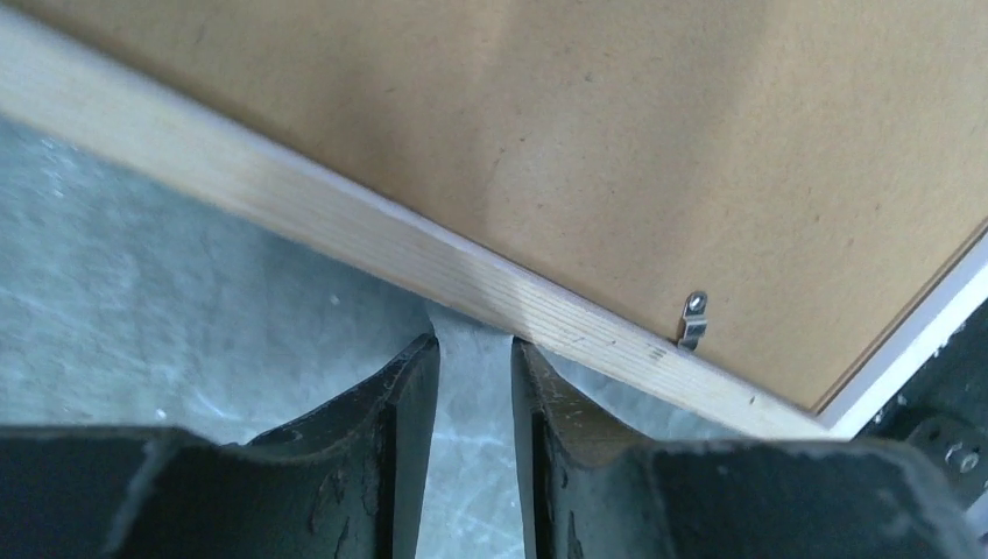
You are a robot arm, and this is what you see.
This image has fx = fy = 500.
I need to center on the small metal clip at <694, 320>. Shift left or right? Right, as far as I can tell.
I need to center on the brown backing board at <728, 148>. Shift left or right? Right, as far as I can tell.
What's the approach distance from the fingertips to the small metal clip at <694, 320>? 1.9cm or so.
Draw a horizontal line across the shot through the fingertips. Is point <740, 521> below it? Yes.
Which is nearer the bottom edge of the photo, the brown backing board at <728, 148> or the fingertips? The fingertips are closer to the bottom edge than the brown backing board at <728, 148>.
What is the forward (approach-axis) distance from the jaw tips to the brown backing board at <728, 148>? I'd say 4.1cm.
